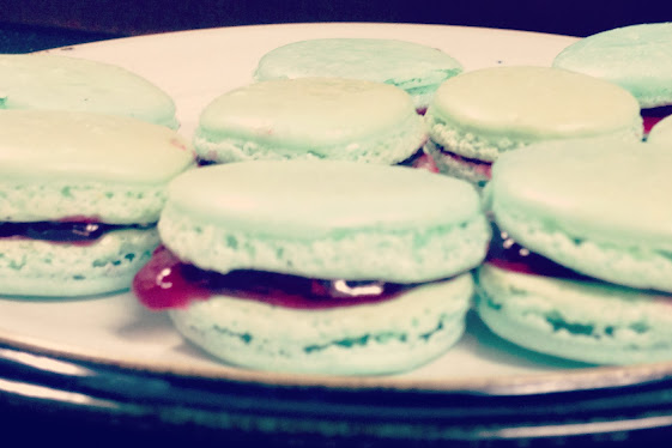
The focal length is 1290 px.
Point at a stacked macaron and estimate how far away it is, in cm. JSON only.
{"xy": [316, 265], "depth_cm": 17.5}
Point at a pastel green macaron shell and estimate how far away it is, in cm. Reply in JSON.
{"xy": [325, 219], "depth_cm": 17.4}
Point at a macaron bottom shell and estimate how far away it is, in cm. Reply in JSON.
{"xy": [332, 331], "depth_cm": 17.7}
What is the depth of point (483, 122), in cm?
23.0
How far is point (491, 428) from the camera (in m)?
0.150
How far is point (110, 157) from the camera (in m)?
0.201
